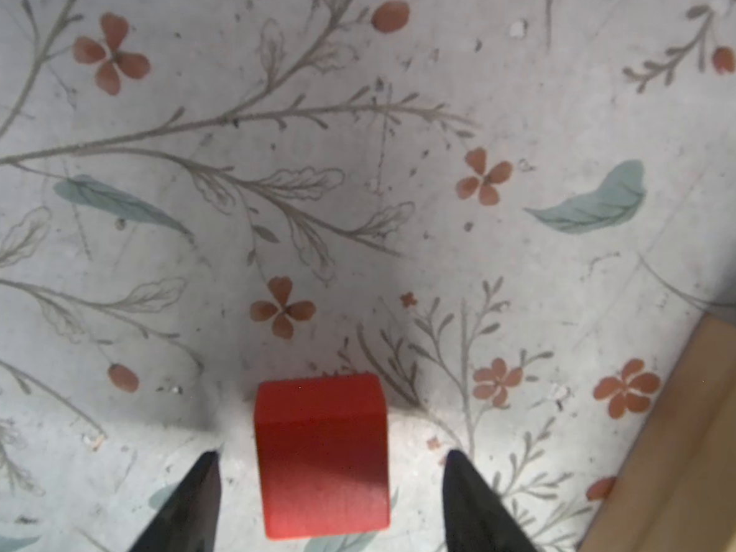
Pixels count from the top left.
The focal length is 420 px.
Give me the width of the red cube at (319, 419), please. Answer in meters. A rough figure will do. Approximately 0.03 meters.
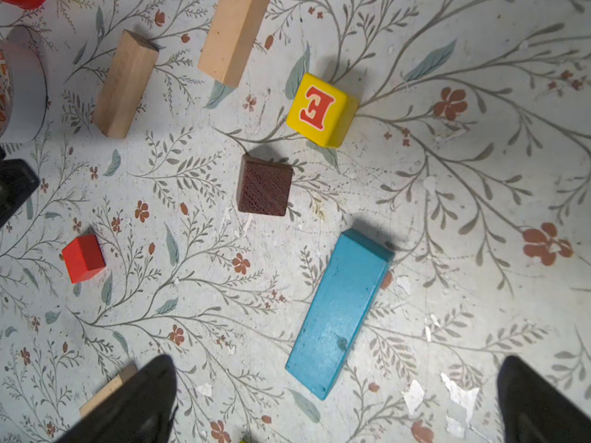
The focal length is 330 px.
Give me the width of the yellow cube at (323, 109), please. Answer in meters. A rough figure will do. Approximately 0.03 meters.
